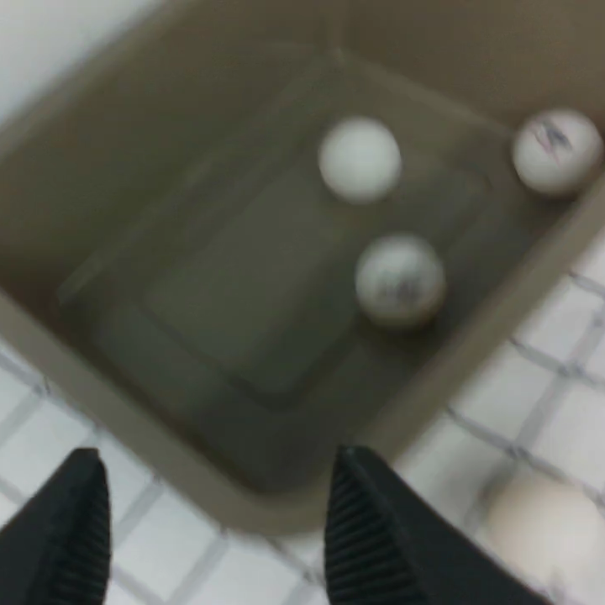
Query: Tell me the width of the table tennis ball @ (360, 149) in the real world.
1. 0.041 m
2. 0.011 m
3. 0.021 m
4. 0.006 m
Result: 1. 0.041 m
